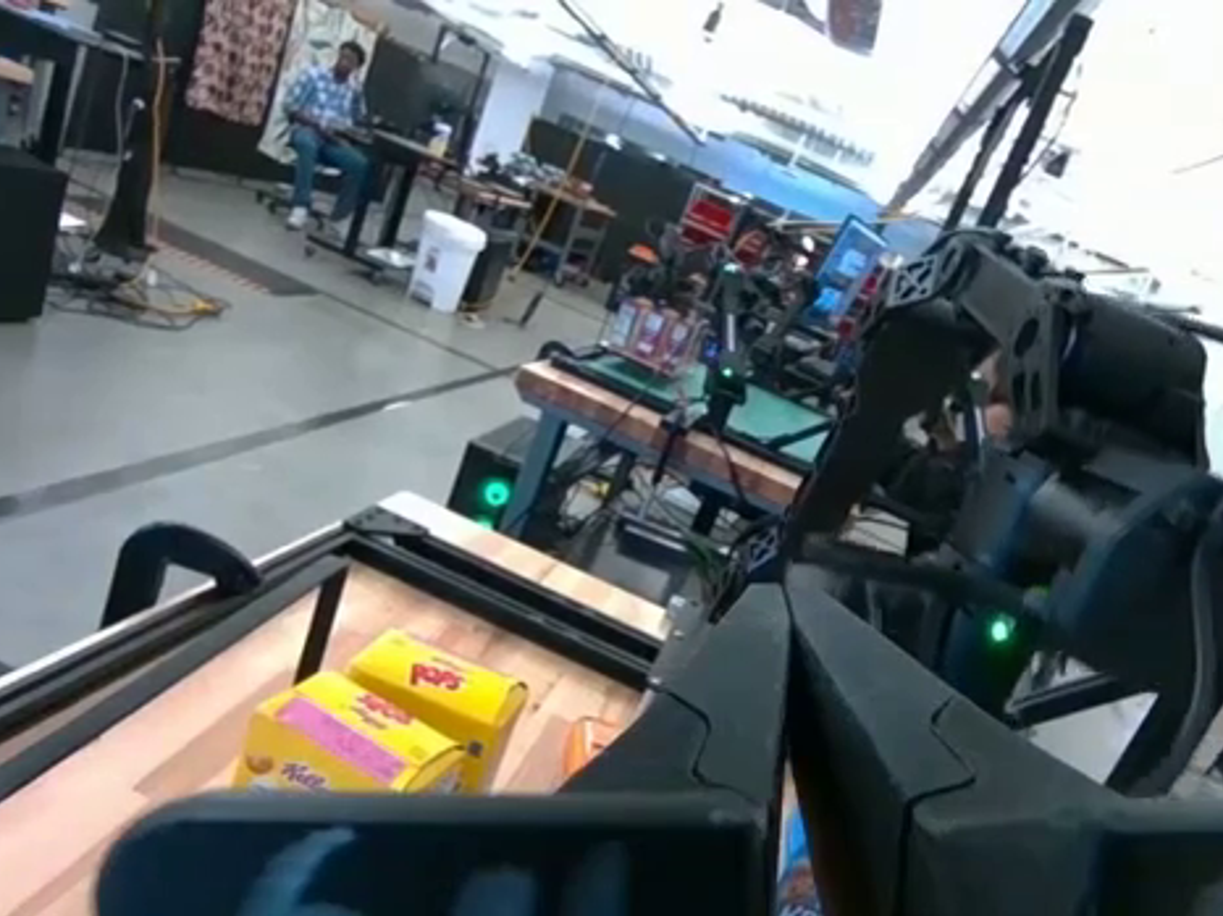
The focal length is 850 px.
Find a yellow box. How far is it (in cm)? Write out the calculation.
Position in the image: (337, 738)
Endpoints: (247, 728), (444, 737)
Apparent size = √((444 − 247)² + (737 − 728)²) = 197 px
True size ≈ 7.4 cm
Depth = focal length × true size ÷ apparent size = 850 × 7.4 ÷ 197 = 31.9 cm
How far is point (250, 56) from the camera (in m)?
4.90
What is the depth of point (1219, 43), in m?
4.25
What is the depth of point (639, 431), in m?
1.83
